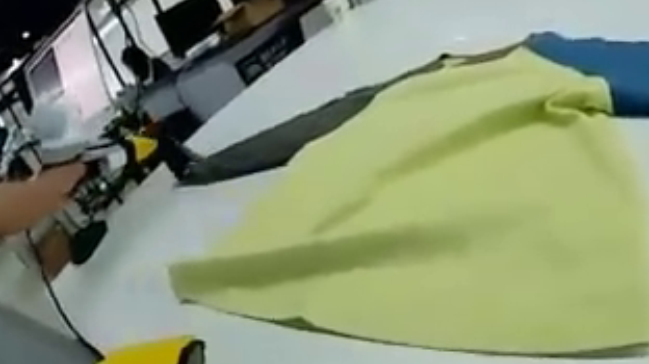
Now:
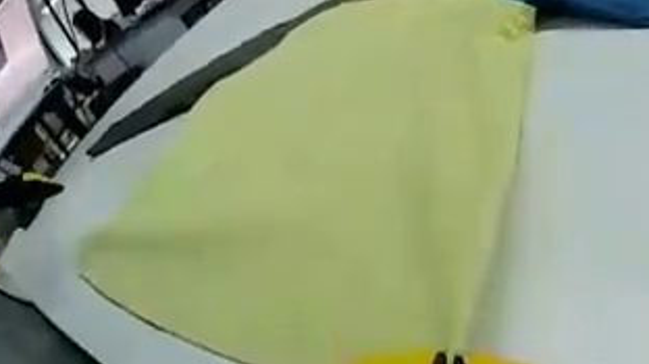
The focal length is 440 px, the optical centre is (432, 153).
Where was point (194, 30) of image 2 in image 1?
[263, 81]
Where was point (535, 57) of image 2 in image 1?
[632, 149]
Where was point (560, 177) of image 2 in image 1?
out of view
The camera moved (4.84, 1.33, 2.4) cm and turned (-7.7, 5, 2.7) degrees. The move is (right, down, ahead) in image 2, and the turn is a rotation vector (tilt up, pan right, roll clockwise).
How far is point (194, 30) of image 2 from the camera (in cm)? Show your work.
Same point in image 1: (263, 81)
Lens distortion: too large to triangulate
Depth ≈ 86.7 cm
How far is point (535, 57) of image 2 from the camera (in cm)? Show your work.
Same point in image 1: (632, 149)
Lens distortion: too large to triangulate
Depth ≈ 27.0 cm
